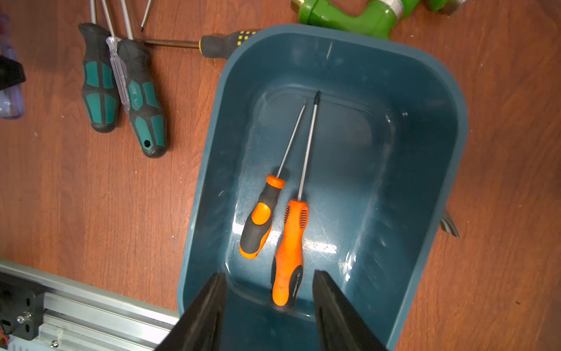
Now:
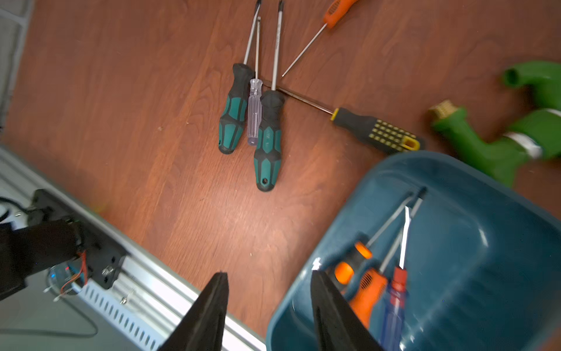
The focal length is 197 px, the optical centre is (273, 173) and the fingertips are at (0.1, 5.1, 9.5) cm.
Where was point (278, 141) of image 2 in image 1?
[150, 95]
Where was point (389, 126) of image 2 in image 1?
[252, 33]
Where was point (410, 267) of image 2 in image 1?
[324, 181]
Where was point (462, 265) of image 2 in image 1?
[378, 161]
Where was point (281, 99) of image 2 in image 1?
[141, 49]
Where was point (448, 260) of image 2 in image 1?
[364, 160]
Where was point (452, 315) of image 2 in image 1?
[382, 215]
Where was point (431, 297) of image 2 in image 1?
[360, 206]
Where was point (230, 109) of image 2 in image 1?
[88, 77]
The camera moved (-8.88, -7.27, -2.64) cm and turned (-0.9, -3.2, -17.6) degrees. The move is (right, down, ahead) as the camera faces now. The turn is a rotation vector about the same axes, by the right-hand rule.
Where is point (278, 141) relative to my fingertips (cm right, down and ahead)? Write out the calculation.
In image 1: (150, 95)
Lens distortion: small
Corrected for the turn = (150, 95) rotated by (0.9, 3.2, 17.6) degrees = (193, 62)
Shift in x = 193 - 278 = -85 px
Pixels from centre = 193 - 273 = -80 px
Depth = (focal length * move right - pixels from centre * move ahead) / shift = (197 * (-8.88) - (-80) * (-2.64)) / (-85) = (-1749.36 - 211.2) / (-85) = -1960.56 / (-85) = 23.1 cm
Right of the camera ~ 0.5 cm
Down from the camera ~ -3.5 cm
Offset = (right, down, depth) - fingertips = (0.5, -3.5, 23.1) - (0.1, 5.1, 9.5) = (0.4, -8.6, 13.6) cm
Between the fingers? no
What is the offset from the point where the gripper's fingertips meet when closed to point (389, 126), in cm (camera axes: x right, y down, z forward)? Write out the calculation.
In image 1: (252, 33)
Lens distortion: small
Corrected for the turn = (252, 33) rotated by (0.9, 3.2, 17.6) degrees = (307, 30)
Shift in y = 30 - 126 = -96 px
Pixels from centre = 30 - 173 = -143 px
Depth = (focal length * move down - pixels from centre * move ahead) / shift = (197 * (-7.27) - (-143) * (-2.64)) / (-96) = (-1432.19 - 377.52) / (-96) = -1809.71 / (-96) = 18.9 cm
Right of the camera ~ 11.1 cm
Down from the camera ~ -4.2 cm
Offset = (right, down, depth) - fingertips = (11.1, -4.2, 18.9) - (0.1, 5.1, 9.5) = (11.0, -9.3, 9.4) cm
Between the fingers? no
